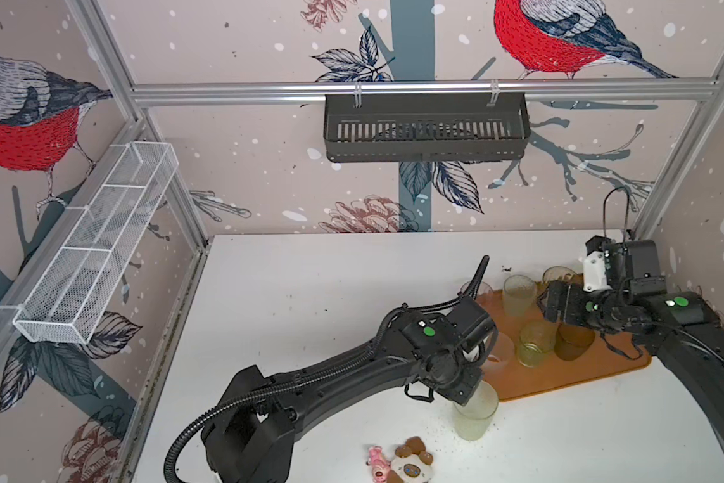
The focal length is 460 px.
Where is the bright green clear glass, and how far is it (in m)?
(536, 343), 0.999 m
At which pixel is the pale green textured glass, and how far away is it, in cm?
(519, 291), 105.8 cm
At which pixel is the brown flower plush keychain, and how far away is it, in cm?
(411, 463), 82.2 cm
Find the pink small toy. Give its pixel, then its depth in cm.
(380, 466), 81.4 cm
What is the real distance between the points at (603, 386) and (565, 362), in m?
0.086
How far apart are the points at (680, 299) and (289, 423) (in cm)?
47.7
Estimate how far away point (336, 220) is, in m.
1.239
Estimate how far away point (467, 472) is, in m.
0.845
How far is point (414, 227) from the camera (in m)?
1.255
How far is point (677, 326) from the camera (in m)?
0.532
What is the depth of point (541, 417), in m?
0.922
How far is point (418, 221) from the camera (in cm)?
124.0
